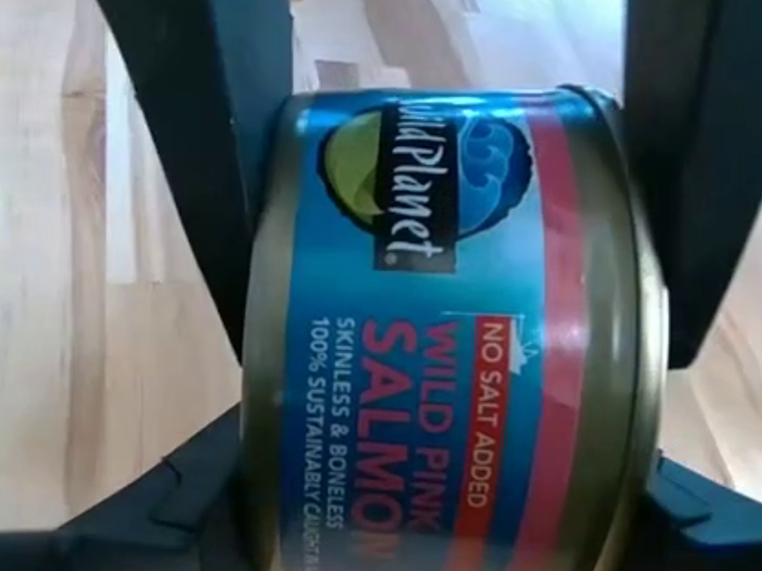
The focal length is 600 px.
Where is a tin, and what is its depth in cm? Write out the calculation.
Position in the image: (458, 328)
Opposite edges: (246, 324), (664, 362)
Size in the image = √((664 − 246)² + (362 − 324)²) = 420 px
Real size ≈ 4.5 cm
Depth = focal length × real size / size in the image = 600 × 4.5 / 420 = 6.4 cm
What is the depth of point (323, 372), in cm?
6.4
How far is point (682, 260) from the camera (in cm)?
6.2
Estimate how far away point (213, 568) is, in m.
0.064
